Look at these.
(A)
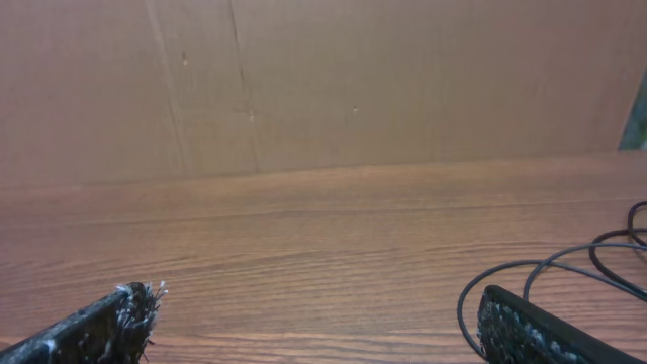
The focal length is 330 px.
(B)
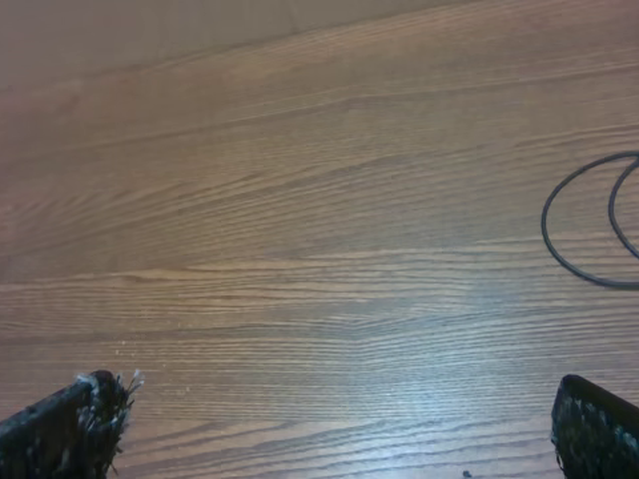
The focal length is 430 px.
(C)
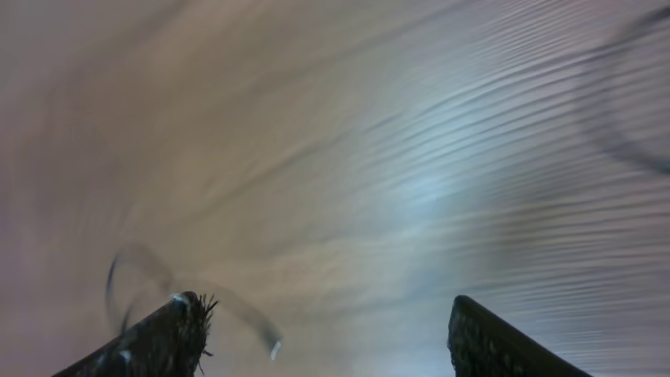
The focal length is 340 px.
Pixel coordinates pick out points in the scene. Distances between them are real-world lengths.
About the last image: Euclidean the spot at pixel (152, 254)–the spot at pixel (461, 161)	46.4 cm
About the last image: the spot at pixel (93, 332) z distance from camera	58.7 cm
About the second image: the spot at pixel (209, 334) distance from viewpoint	45.1 cm
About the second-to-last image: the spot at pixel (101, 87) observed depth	71.4 cm
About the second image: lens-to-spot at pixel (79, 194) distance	60.4 cm
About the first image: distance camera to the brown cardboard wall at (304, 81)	57.8 cm
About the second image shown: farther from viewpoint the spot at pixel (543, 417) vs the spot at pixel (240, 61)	the spot at pixel (240, 61)
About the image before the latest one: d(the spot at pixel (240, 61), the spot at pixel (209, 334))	41.7 cm
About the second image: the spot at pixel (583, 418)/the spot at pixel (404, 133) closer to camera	the spot at pixel (583, 418)
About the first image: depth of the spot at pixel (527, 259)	36.2 cm
